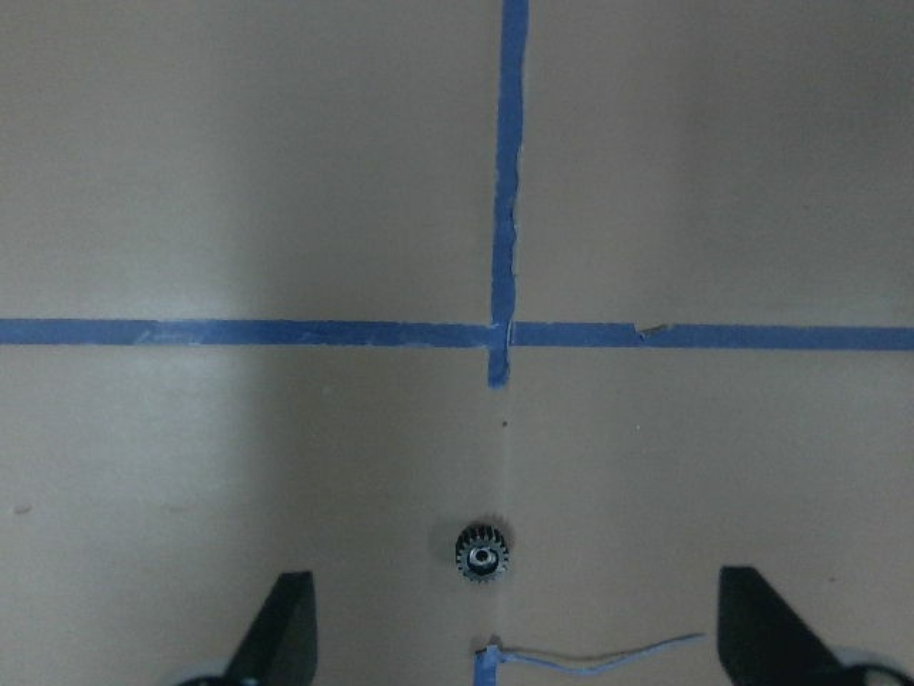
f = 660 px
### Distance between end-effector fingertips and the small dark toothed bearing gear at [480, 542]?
11.6 cm away.

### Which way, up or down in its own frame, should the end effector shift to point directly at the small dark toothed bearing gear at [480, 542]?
Move the gripper down.

